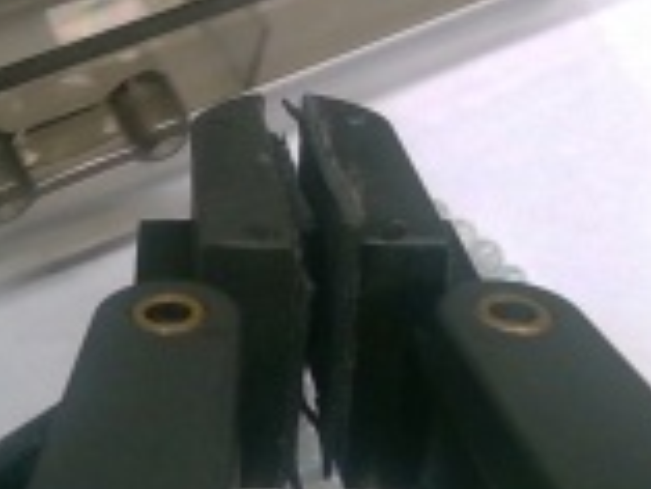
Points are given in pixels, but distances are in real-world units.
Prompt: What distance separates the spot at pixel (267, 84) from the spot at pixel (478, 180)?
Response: roughly 4.0 cm

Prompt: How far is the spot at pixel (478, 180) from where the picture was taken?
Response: Looks like 16.1 cm.

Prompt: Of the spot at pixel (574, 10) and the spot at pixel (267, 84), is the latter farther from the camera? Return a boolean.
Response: False

